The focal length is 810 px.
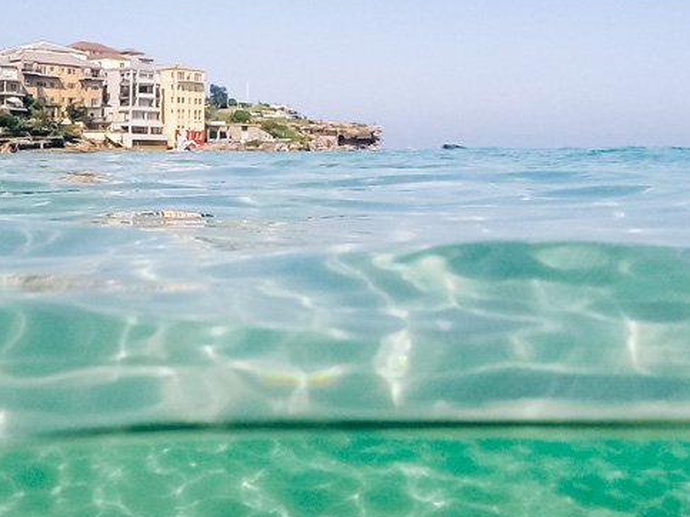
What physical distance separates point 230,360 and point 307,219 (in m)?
3.56

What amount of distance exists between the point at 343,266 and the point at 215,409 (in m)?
1.77

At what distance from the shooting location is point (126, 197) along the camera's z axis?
12.5 m

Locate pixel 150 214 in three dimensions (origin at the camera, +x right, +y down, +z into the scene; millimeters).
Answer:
(-2489, -555, 10262)

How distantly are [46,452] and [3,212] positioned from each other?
511 cm

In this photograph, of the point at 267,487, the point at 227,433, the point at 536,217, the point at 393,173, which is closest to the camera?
the point at 267,487

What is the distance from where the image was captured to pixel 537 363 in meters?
6.85

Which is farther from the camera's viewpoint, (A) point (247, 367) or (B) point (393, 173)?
(B) point (393, 173)

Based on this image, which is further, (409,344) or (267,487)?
(409,344)

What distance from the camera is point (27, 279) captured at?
691 centimetres

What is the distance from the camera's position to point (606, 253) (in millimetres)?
7428

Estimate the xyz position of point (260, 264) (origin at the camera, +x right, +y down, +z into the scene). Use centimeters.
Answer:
(-78, 6, 741)

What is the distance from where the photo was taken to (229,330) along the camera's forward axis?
6541 mm

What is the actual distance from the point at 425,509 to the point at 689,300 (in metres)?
3.67

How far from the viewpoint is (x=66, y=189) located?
1342cm

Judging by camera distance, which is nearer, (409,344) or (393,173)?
(409,344)

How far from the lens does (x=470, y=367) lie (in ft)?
22.0

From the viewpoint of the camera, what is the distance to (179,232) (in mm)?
9022

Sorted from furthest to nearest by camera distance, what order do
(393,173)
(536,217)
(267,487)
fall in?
(393,173)
(536,217)
(267,487)

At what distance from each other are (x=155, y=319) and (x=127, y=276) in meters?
0.79

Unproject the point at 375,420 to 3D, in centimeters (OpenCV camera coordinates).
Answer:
(23, 132, 669)

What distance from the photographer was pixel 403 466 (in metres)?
5.55

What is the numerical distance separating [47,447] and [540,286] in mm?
4370
